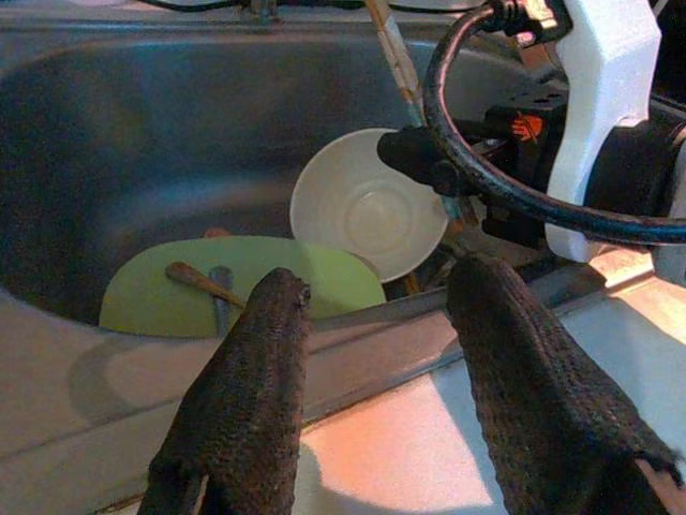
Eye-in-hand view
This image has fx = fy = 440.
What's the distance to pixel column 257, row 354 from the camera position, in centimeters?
Somewhere near 7.1 cm.
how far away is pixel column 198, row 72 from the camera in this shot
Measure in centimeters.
Approximately 40.7 cm.
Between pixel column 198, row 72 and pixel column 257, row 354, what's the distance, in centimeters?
40.8 cm or so.
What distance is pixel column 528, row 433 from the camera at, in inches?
2.6 in or so.
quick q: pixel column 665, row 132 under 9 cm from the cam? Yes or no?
no
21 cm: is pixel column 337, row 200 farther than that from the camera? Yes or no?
yes
